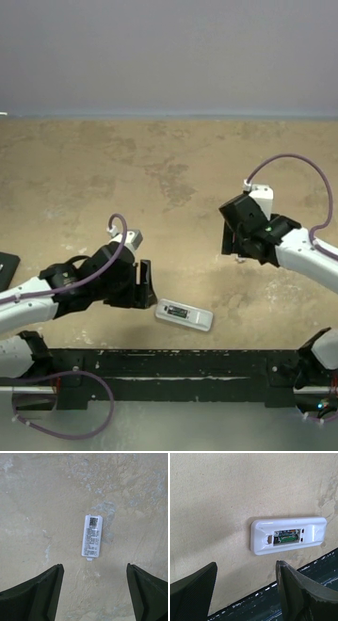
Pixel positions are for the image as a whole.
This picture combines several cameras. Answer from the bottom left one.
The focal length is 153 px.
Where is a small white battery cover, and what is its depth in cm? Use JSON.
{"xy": [92, 536], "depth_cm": 20.7}
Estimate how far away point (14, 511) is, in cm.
20.0
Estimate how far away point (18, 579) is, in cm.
21.5
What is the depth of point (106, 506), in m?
0.206
